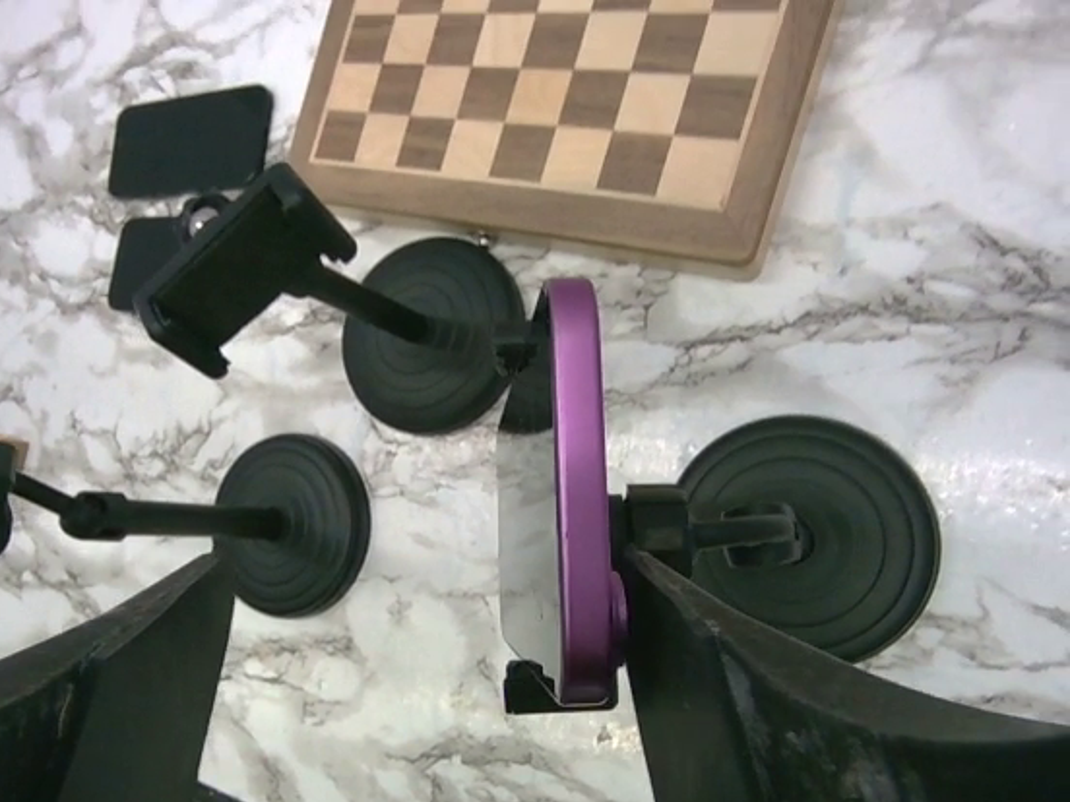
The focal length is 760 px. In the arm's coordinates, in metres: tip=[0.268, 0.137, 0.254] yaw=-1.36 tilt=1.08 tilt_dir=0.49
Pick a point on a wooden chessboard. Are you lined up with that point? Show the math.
Wooden chessboard: at (629, 126)
Where the gripper would land if lowered vertically: (679, 573)
Error right in the picture ≈ -0.006 m
Error up in the picture ≈ 0.215 m
Picture right, in the arm's axes = (cos(yaw), sin(yaw)) = (cos(-1.36), sin(-1.36)) = (0.209, -0.978)
Picture up, in the arm's axes = (-sin(yaw), cos(yaw)) = (0.978, 0.209)
Move = error right × picture right + error up × picture up = -0.006 × (0.209, -0.978) + 0.215 × (0.978, 0.209) = (0.209, 0.051) m
New position = tip + move = (0.268, 0.137) + (0.209, 0.051) = (0.477, 0.188) m
Length of the move = √(0.209² + 0.051²) = 0.215 m
Lined up (within 0.02 m)? 0.215 ≥ 0.02, so no
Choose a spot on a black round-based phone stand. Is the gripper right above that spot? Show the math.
Black round-based phone stand: at (291, 576)
Where the gripper would land if lowered vertically: (679, 573)
Error right in the picture ≈ -0.220 m
Error up in the picture ≈ 0.001 m
Picture right, in the arm's axes = (cos(yaw), sin(yaw)) = (cos(-1.36), sin(-1.36)) = (0.209, -0.978)
Picture up, in the arm's axes = (-sin(yaw), cos(yaw)) = (0.978, 0.209)
Move = error right × picture right + error up × picture up = -0.220 × (0.209, -0.978) + 0.001 × (0.978, 0.209) = (-0.045, 0.215) m
New position = tip + move = (0.268, 0.137) + (-0.045, 0.215) = (0.223, 0.352) m
Length of the move = √((-0.045)² + 0.215²) = 0.220 m
Lined up (within 0.02 m)? 0.220 ≥ 0.02, so no
